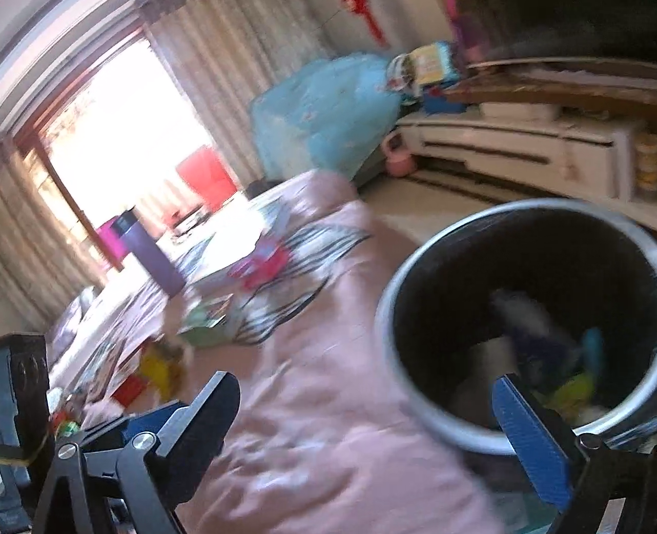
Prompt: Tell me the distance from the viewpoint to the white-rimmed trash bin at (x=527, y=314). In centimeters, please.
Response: around 22.4 cm

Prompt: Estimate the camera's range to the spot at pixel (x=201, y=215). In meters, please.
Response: around 3.514 m

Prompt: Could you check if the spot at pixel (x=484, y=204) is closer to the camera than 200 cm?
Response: yes

